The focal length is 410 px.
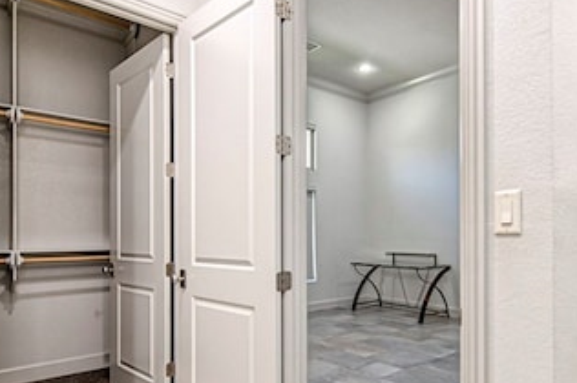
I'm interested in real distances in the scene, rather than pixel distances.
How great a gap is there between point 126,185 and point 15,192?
95 centimetres

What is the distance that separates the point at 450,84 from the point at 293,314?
180 inches

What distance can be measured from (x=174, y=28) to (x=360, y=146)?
4.11m

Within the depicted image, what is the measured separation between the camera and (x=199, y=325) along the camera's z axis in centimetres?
220

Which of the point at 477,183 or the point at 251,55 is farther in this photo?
the point at 251,55

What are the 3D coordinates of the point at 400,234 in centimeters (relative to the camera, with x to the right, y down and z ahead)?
(166, 64, 574)

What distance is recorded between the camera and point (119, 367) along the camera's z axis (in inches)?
116

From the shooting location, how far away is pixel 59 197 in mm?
3624

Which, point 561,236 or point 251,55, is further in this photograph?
point 251,55

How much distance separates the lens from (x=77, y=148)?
374 centimetres

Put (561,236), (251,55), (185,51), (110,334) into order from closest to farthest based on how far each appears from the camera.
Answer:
(561,236) → (251,55) → (185,51) → (110,334)

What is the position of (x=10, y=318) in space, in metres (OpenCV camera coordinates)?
(-2.00, 0.98, 3.33)

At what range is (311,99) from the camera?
19.7ft

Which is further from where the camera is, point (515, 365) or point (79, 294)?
point (79, 294)

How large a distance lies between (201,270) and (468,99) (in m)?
1.60

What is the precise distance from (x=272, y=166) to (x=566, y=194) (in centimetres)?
115

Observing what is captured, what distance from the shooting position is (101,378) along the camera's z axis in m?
3.36

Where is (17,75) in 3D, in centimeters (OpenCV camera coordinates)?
(-191, -79, 352)

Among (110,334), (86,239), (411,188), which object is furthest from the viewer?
(411,188)

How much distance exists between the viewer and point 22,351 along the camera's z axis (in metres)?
3.33

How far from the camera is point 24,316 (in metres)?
3.39

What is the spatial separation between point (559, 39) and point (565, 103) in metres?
0.15

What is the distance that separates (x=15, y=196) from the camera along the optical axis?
3361 millimetres
